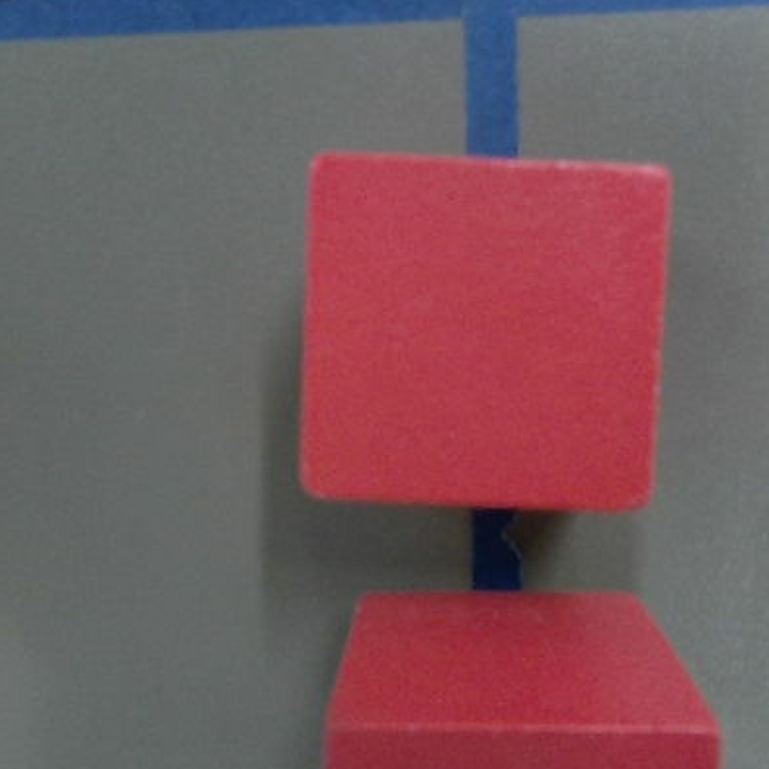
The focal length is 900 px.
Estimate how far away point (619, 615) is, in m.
0.15
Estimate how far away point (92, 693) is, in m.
0.19
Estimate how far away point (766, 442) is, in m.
0.18
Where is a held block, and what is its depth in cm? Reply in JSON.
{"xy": [524, 734], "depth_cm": 11.6}
